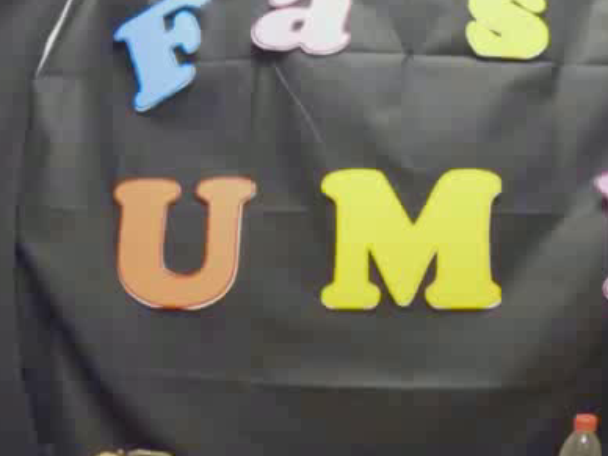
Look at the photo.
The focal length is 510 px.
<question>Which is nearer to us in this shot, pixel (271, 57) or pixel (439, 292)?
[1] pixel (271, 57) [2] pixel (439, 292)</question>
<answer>[2]</answer>
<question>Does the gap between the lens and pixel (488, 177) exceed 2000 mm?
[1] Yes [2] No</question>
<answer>[2]</answer>
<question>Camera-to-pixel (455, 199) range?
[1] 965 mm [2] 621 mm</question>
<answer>[1]</answer>
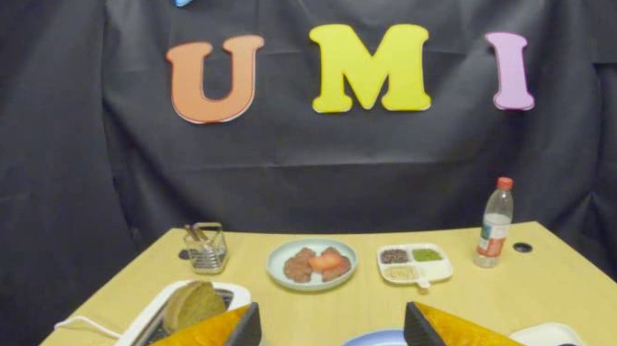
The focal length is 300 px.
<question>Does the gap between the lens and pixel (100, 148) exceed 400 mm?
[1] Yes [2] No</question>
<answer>[1]</answer>
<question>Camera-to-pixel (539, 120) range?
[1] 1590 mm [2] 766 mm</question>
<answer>[2]</answer>
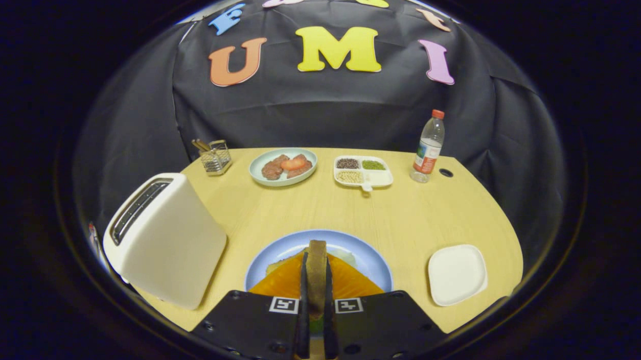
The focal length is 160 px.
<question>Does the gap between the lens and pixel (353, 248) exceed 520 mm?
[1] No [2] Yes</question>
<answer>[1]</answer>
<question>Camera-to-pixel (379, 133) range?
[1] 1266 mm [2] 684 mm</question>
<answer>[2]</answer>
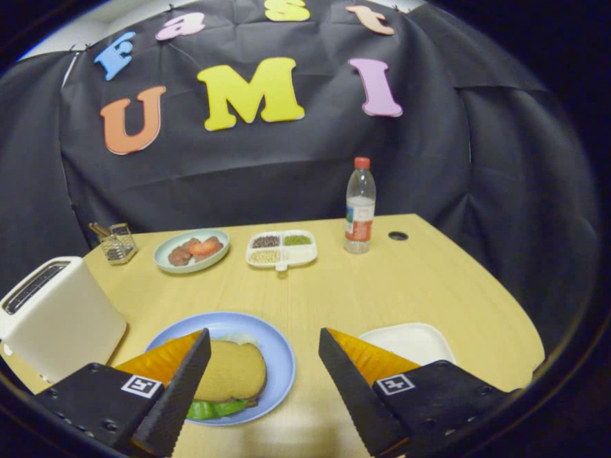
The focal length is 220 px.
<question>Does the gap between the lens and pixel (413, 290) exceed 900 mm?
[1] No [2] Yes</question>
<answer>[1]</answer>
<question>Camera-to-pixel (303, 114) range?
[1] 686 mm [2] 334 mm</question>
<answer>[1]</answer>
